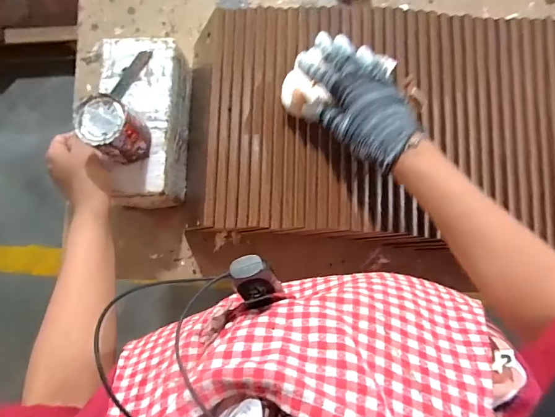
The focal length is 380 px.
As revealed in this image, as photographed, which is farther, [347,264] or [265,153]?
[347,264]

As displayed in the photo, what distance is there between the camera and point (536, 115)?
0.485 metres

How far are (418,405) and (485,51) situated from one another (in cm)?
47.7

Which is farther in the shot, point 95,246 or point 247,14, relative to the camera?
point 247,14

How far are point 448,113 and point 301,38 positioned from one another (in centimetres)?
21.4

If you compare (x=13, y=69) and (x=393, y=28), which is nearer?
(x=393, y=28)

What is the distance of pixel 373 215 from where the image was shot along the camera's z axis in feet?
1.553

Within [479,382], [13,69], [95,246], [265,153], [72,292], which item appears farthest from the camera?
[13,69]

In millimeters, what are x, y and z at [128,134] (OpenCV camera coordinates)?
(-179, -88, 460)

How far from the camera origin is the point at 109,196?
48.9cm

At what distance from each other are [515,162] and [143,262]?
1.760 ft

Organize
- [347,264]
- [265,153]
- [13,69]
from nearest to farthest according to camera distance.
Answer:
[265,153] < [347,264] < [13,69]

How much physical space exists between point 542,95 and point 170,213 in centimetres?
53.1

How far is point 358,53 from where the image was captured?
0.494 m

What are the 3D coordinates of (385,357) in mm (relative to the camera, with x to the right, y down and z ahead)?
(56, 78, 198)

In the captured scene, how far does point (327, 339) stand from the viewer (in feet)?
0.649

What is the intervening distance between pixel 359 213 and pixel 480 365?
0.283 m

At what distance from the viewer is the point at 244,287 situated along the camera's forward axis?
0.736 feet

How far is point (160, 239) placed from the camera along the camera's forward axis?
1.946ft

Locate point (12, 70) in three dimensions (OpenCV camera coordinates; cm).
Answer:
(-113.0, -58.8, 164.0)

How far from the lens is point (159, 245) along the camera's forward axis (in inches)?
23.34

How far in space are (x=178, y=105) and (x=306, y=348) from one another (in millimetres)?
449

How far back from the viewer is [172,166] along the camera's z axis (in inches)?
21.07
